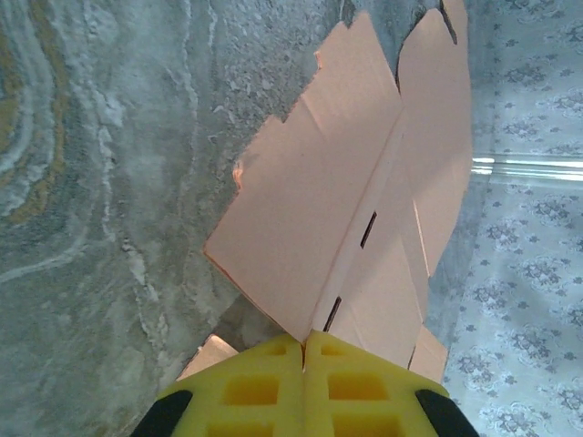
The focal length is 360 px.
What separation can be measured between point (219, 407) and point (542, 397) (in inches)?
23.86

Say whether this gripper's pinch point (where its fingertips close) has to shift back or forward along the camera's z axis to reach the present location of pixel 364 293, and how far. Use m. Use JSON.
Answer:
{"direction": "forward", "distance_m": 0.082}

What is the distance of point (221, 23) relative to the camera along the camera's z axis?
0.089 m

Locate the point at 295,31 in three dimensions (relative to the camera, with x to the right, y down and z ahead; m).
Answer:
(0.000, -0.060, 0.114)

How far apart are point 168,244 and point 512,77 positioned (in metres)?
0.579

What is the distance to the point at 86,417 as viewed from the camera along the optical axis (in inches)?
2.94

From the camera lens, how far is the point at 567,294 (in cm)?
54.0

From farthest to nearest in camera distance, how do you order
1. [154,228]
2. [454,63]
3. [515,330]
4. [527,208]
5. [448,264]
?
[527,208]
[515,330]
[448,264]
[454,63]
[154,228]

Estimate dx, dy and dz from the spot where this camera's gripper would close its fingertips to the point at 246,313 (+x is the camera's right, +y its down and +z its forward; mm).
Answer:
(-17, -5, 21)

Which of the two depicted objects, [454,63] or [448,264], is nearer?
[454,63]

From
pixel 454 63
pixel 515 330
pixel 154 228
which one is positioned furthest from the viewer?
pixel 515 330

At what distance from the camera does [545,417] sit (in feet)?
1.591

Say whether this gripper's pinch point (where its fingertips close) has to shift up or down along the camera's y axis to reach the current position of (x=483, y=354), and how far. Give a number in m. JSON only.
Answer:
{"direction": "down", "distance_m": 0.176}

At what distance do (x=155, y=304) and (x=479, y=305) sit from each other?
0.618 metres

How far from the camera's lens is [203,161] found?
9.1 centimetres

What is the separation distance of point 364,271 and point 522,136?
22.62 inches

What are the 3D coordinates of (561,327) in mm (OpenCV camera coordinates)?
(394, 160, 524)

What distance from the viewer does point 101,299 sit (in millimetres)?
74

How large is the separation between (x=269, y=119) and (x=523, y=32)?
0.489 metres

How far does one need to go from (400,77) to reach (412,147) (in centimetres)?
4.4

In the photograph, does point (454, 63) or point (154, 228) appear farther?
point (454, 63)

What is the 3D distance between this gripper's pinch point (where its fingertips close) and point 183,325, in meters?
0.031

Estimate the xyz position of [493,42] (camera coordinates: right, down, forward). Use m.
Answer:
(0.234, -0.210, 0.419)

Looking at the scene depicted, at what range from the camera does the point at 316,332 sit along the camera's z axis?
0.289 ft

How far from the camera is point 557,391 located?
49.2 centimetres

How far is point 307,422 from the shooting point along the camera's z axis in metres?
0.054

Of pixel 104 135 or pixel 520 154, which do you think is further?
pixel 520 154
